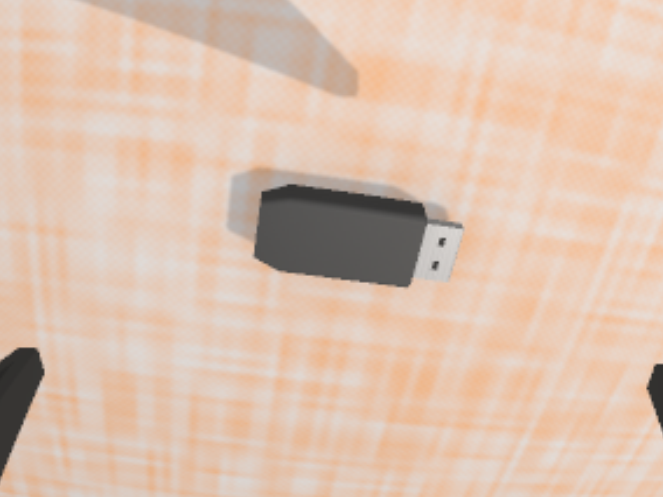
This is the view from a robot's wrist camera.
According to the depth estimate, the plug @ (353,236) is 14.5 centimeters from the camera.
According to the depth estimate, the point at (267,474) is 19.5 centimeters from the camera.
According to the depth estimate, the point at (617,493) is 20.7 centimeters from the camera.
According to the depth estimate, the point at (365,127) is 14.1 centimeters from the camera.
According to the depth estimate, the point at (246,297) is 16.3 centimeters from the camera.
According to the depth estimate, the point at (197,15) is 12.8 centimeters from the camera.
